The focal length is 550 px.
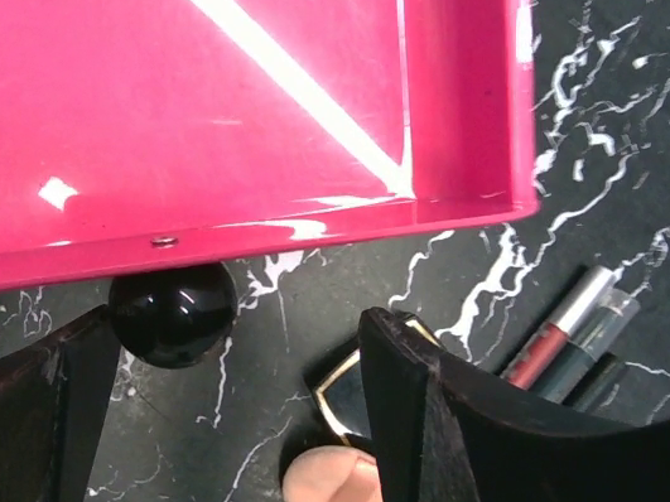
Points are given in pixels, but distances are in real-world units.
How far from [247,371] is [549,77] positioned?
21.7 centimetres

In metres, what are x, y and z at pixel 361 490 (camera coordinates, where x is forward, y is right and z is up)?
(0.246, 0.011, -0.107)

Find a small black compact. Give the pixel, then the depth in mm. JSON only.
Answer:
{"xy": [343, 397], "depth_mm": 274}

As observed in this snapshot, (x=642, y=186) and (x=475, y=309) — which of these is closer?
(x=475, y=309)

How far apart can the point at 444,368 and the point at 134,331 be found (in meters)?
0.073

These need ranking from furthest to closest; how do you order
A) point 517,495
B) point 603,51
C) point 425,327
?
point 603,51 → point 425,327 → point 517,495

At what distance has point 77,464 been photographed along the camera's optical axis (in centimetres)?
11.1

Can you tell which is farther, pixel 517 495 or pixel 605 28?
pixel 605 28

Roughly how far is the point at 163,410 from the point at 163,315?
0.148 meters

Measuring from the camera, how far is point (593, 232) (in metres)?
0.305

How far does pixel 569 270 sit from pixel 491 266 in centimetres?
4.4

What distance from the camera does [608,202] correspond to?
307 mm

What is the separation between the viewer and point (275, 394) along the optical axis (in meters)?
0.267

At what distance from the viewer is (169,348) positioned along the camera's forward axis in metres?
0.129

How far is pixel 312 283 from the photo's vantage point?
0.271 metres

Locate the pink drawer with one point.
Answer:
(109, 99)

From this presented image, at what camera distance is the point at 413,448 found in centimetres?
10.0

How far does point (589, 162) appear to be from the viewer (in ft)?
1.000

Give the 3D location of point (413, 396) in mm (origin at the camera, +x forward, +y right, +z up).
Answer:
(100, 14, -26)
